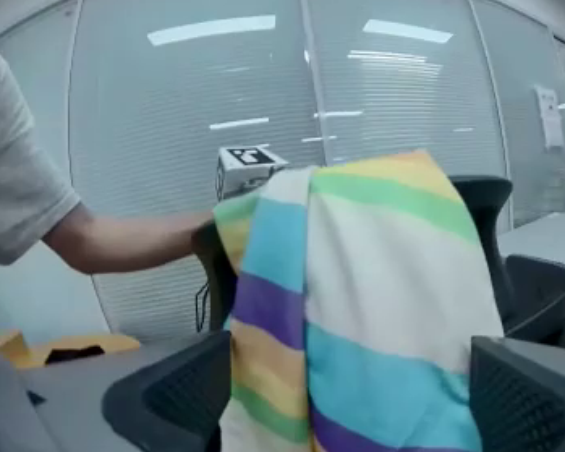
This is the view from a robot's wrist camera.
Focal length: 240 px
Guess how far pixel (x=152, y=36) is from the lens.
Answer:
0.836 metres.
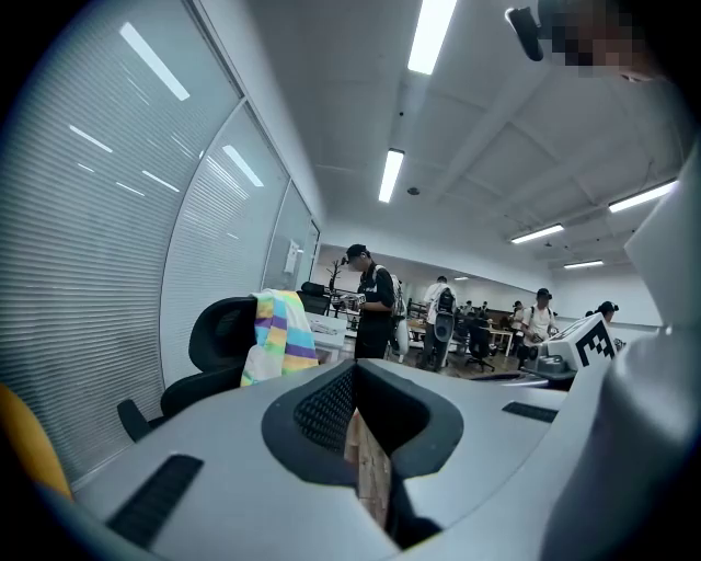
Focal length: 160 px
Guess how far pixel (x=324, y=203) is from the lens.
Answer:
3.340 metres.
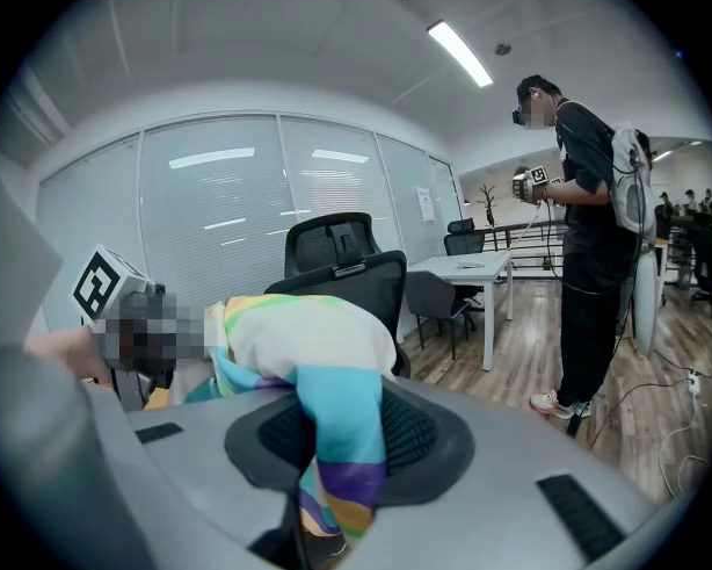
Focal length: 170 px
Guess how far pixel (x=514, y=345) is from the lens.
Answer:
1.147 metres.
